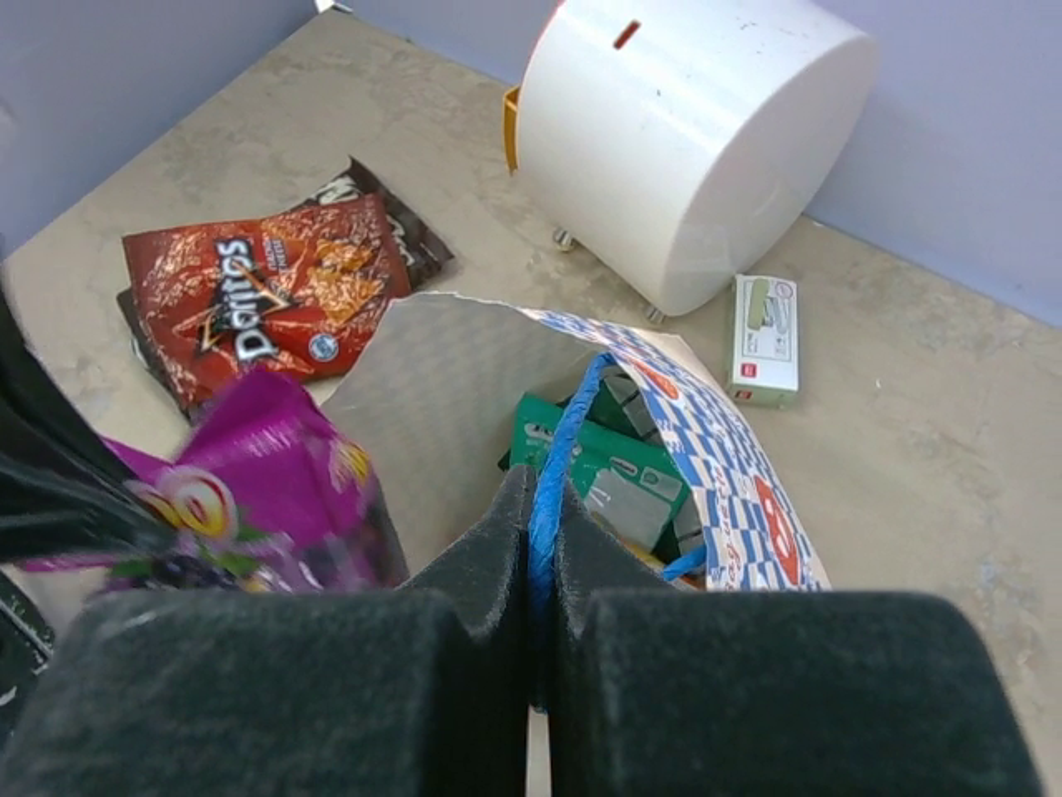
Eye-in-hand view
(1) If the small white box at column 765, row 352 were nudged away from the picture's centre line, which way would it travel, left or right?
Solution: right
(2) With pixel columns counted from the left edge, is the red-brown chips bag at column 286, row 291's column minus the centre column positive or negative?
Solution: negative
